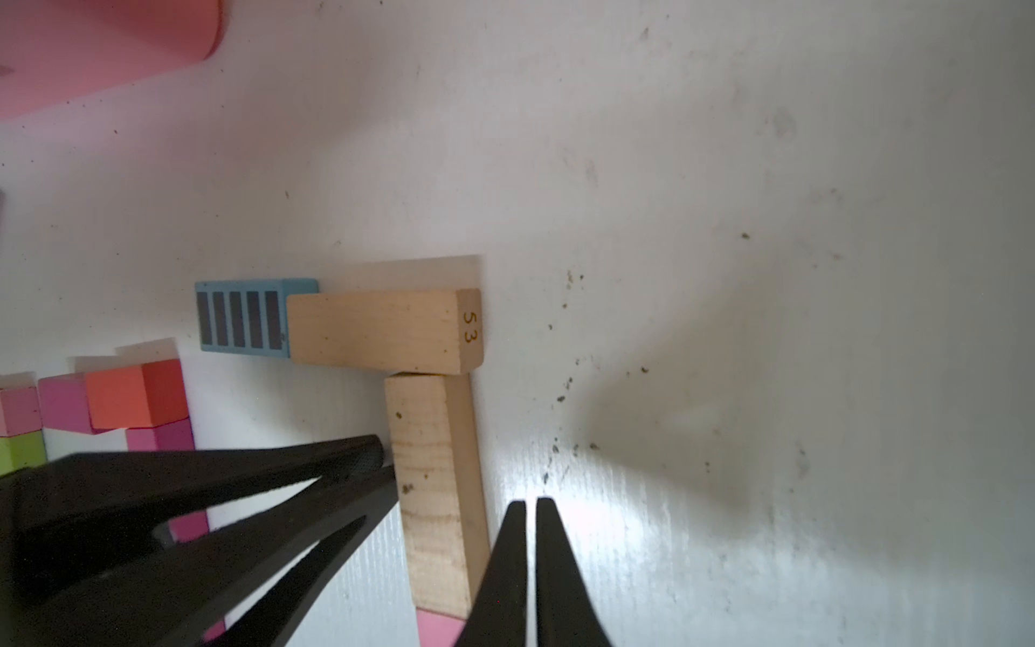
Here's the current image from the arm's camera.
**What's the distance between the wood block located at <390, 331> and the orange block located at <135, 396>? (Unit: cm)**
Roughly 16.3 centimeters

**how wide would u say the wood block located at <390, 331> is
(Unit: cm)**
Roughly 2.5 centimeters

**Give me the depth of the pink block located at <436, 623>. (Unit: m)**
Roughly 0.126 meters

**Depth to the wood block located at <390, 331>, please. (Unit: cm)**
Roughly 12.1 centimeters

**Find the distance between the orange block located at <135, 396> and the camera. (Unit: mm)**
Roughly 180 millimeters

